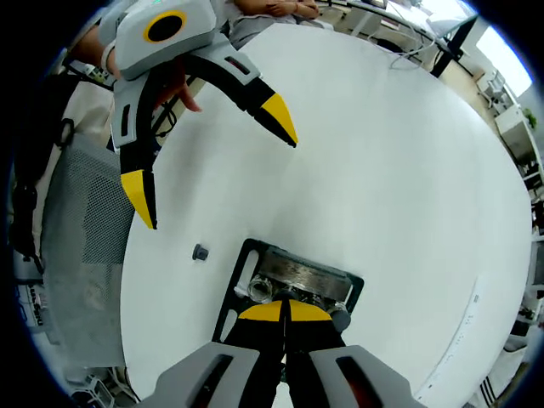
1. I want the one farther from the camera, the surface at x=234, y=246 or the surface at x=277, y=89.
The surface at x=277, y=89.
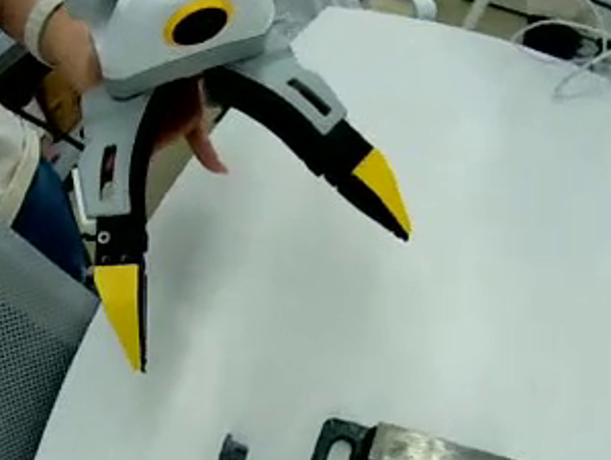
2. I want the one farther from the camera, the surface at x=348, y=319 or the surface at x=82, y=84.
The surface at x=348, y=319.
